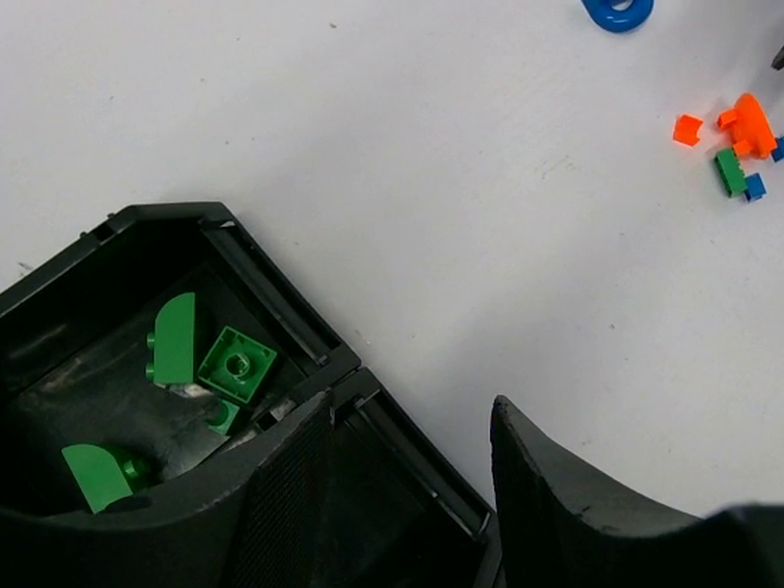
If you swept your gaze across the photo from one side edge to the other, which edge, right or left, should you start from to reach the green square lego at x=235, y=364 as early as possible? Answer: left
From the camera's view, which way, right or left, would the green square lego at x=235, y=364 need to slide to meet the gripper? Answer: right
